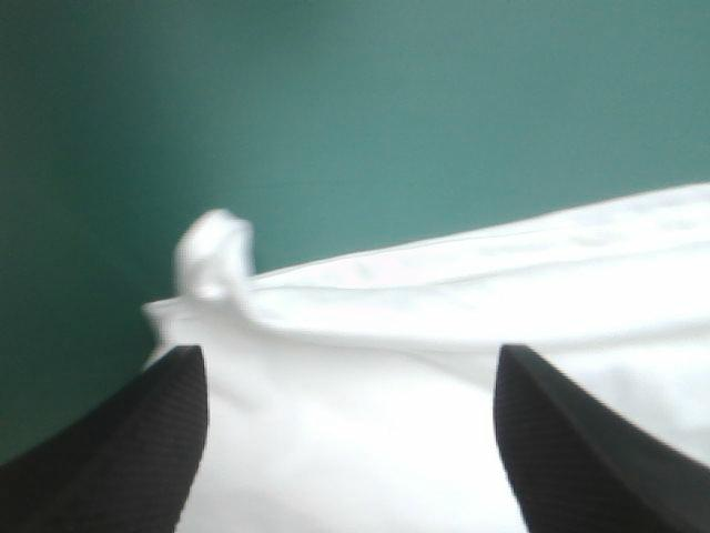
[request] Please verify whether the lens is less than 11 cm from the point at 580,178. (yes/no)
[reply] no
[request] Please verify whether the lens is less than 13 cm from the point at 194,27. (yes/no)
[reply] no
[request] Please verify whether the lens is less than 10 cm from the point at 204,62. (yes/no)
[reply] no
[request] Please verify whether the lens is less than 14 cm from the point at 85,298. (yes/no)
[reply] no
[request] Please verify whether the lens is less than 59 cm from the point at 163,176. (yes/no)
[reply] yes
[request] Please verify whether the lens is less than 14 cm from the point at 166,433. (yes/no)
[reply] yes
